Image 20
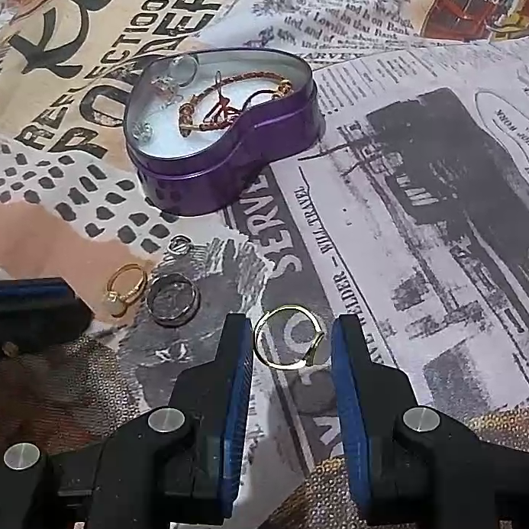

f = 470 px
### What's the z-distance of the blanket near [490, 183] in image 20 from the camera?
Roughly 204 mm.

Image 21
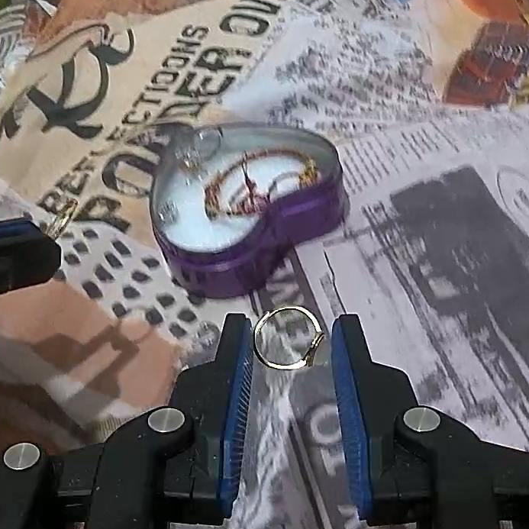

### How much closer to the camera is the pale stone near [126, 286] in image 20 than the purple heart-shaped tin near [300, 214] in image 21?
34 mm.

